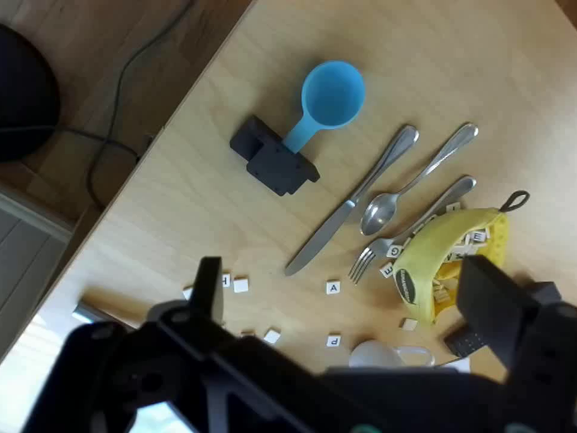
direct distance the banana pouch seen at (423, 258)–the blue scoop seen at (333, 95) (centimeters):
24.8
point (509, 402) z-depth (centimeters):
7.9
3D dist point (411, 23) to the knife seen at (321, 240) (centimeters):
28.1
